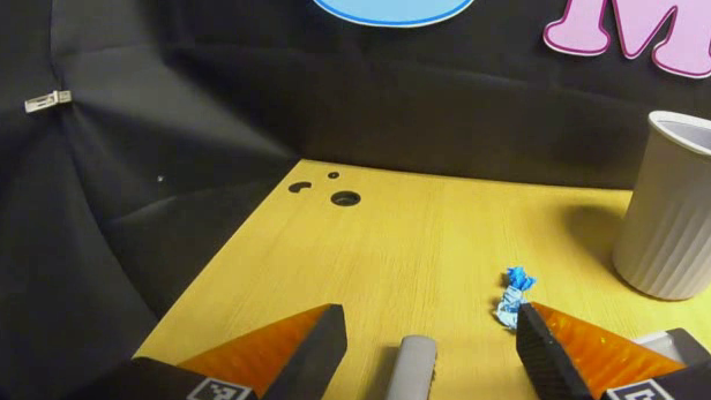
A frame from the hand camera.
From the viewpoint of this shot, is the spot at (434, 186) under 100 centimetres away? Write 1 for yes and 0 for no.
1
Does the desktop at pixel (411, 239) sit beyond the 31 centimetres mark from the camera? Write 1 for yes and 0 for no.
1
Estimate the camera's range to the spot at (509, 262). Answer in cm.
47.3 centimetres from the camera.
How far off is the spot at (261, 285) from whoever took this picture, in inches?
Looks like 17.7 inches.
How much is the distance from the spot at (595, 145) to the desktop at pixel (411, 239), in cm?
Somewhere around 36.2 centimetres.
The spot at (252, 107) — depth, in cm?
59.5 centimetres.
